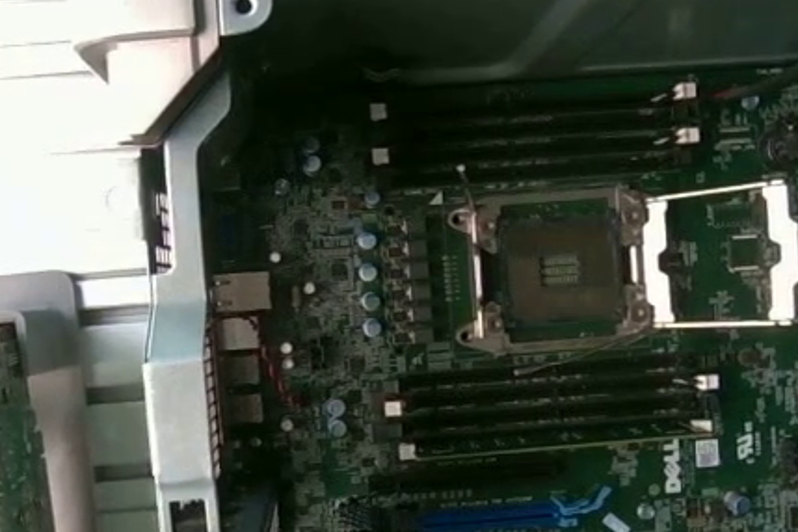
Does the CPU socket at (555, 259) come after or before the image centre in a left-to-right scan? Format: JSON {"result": "after"}
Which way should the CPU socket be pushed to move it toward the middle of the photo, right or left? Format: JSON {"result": "left"}
